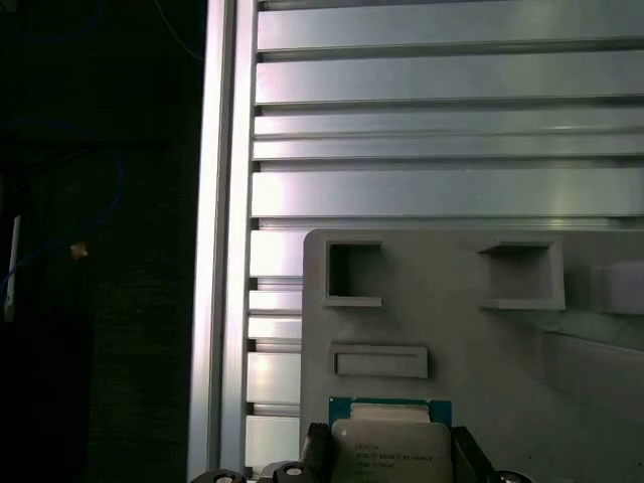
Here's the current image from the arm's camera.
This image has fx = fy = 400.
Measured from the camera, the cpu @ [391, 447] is 139mm away.
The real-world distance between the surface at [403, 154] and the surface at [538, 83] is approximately 103mm.
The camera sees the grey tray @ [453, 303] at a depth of 251mm.
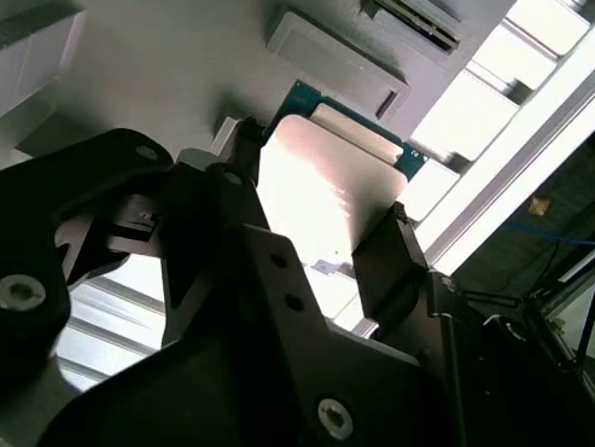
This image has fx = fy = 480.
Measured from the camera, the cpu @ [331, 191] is 147mm away.
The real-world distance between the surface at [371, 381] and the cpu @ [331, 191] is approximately 75mm.
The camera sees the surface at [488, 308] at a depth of 1375mm.
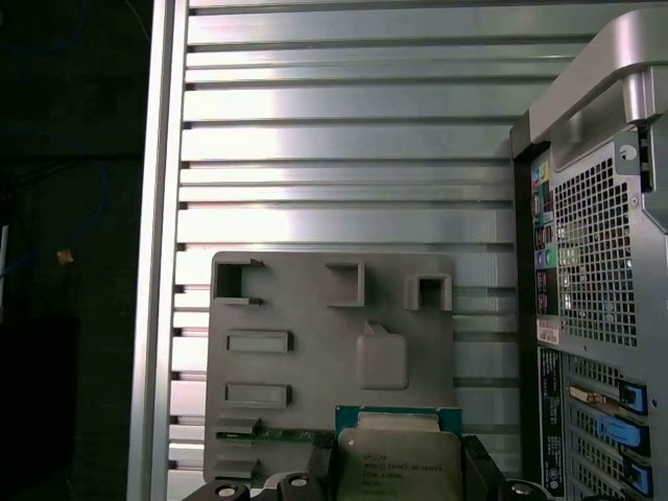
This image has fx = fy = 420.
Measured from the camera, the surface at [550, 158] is 315mm away.
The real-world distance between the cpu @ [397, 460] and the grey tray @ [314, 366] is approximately 231mm.
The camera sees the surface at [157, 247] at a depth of 396mm.
